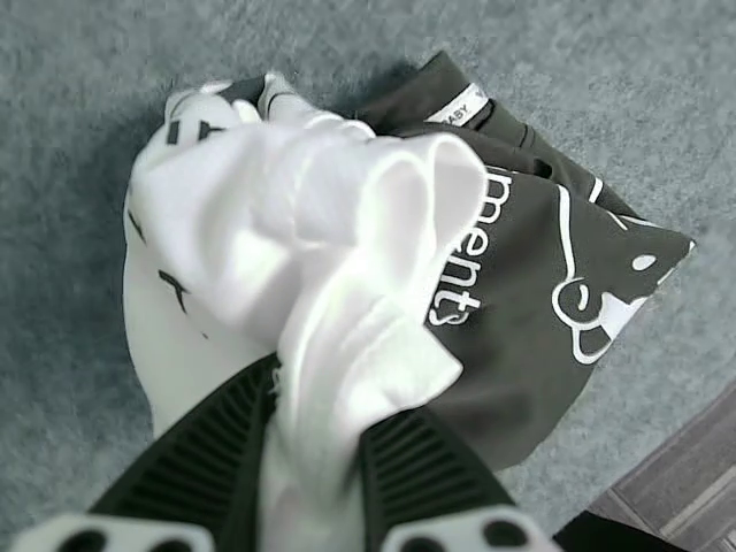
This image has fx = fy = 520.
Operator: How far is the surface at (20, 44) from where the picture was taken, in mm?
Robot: Roughly 219mm.
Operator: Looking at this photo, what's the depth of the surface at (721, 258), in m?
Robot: That's 0.26m.
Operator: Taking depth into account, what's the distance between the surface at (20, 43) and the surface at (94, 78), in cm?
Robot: About 3cm apart.
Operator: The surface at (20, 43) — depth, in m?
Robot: Its depth is about 0.22m.
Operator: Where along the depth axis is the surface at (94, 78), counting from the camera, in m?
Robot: The camera is 0.22m from the surface at (94, 78).
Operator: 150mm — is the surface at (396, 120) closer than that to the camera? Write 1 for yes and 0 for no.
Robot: 0
